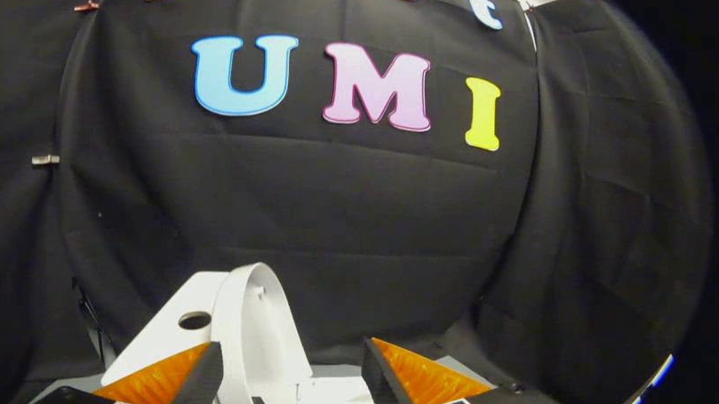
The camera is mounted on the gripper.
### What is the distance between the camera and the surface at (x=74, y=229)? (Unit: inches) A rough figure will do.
24 inches

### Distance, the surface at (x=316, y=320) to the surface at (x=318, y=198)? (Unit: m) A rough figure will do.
0.53 metres

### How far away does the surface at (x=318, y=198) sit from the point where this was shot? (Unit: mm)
875 millimetres

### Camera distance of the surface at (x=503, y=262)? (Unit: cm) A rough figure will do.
121 centimetres

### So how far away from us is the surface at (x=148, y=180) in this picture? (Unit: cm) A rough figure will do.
71 centimetres

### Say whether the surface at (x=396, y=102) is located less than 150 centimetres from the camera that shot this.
yes

